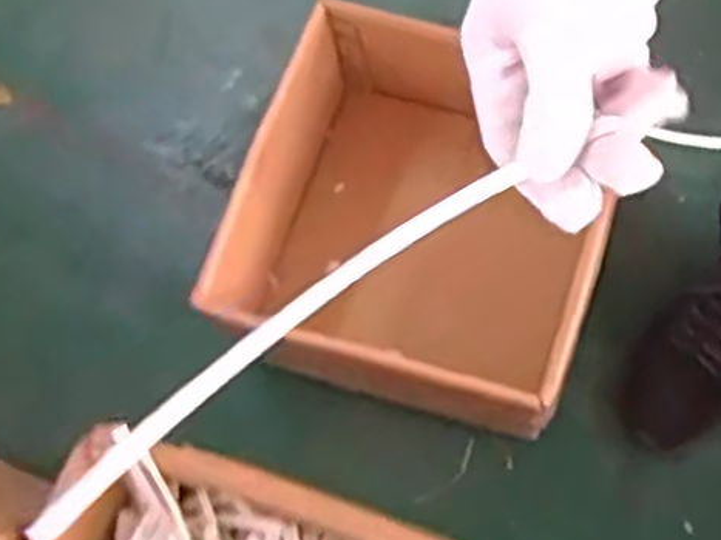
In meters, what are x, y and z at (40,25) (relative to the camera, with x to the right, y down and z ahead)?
(-0.367, -0.287, 1.217)

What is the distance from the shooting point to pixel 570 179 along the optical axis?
0.41 meters

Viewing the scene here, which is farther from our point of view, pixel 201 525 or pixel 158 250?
pixel 158 250

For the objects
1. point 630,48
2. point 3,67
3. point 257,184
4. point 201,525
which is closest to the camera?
point 630,48

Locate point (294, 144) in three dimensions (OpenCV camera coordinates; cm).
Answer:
(-5.8, -11.4, 90.8)

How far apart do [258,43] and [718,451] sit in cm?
66.3

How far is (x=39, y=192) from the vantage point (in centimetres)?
114.9

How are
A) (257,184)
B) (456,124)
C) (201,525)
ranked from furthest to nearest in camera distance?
(456,124) > (257,184) > (201,525)

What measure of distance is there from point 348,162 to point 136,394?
315 mm

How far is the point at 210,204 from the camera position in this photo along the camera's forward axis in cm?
108.5

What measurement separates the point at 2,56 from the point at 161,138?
0.768ft

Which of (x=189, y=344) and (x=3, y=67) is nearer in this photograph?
(x=189, y=344)

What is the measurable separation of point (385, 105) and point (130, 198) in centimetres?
29.4

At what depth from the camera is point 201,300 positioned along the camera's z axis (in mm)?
870

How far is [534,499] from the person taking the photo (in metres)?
0.95

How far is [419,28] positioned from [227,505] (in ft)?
1.52

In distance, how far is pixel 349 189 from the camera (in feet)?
3.44

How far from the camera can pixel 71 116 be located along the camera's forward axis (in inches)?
46.32

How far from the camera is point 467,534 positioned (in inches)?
37.09

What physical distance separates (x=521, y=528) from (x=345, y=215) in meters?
0.36

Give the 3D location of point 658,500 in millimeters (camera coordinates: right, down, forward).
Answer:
(285, 222, 923)

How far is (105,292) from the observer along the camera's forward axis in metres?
1.08

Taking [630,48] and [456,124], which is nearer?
[630,48]
